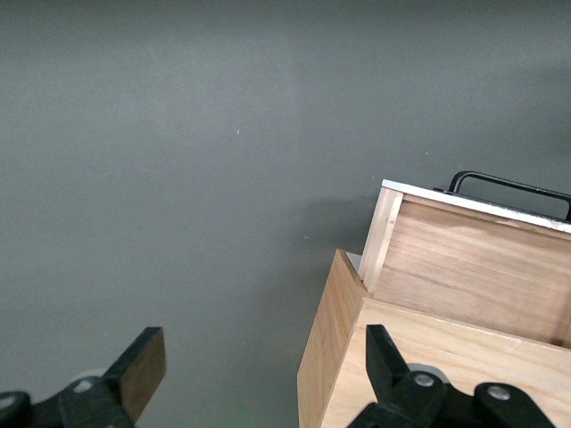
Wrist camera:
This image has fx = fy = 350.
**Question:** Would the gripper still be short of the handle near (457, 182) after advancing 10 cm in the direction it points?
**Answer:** yes

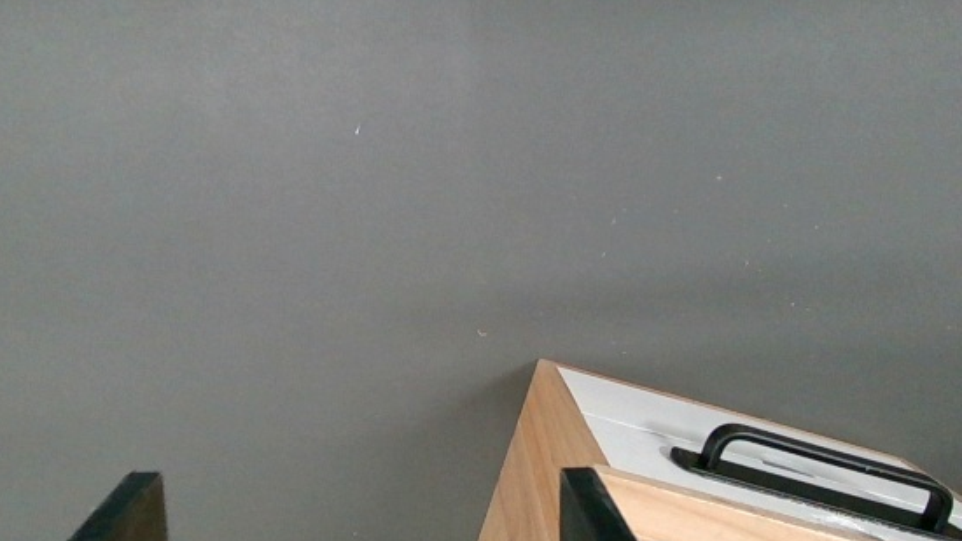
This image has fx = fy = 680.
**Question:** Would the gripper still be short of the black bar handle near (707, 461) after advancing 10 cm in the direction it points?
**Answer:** yes

